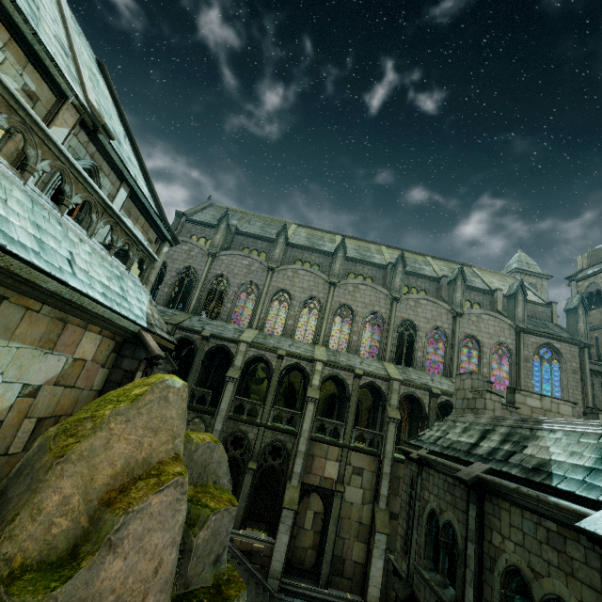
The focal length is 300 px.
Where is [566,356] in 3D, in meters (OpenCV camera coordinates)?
(24.65, 5.19, 27.92)

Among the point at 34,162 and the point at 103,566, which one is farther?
the point at 34,162

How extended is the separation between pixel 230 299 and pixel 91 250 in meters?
20.7

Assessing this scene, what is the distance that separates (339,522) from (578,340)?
27257 millimetres

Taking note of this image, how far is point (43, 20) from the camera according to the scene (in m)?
8.23

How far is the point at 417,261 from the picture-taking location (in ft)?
122

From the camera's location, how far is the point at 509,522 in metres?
7.06

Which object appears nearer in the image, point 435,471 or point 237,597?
point 237,597

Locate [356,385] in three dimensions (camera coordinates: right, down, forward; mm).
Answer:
(4176, 6389, 22844)

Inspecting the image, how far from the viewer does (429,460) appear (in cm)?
1075

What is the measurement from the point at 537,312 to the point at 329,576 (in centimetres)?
3143

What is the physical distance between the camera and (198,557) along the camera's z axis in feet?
18.5

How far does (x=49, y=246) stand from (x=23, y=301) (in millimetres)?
1075

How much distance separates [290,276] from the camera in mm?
28891

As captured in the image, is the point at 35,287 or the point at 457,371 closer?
the point at 35,287

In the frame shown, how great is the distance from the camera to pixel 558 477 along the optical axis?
648 cm

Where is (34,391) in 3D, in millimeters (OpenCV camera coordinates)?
(-5070, 1726, 5723)

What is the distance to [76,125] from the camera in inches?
344

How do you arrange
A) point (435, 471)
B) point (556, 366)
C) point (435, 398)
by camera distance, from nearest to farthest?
point (435, 471)
point (435, 398)
point (556, 366)

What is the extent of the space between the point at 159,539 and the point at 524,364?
3202 cm

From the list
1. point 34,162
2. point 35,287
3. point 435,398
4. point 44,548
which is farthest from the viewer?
point 435,398

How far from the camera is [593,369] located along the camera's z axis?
2775cm

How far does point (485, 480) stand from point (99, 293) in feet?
34.2
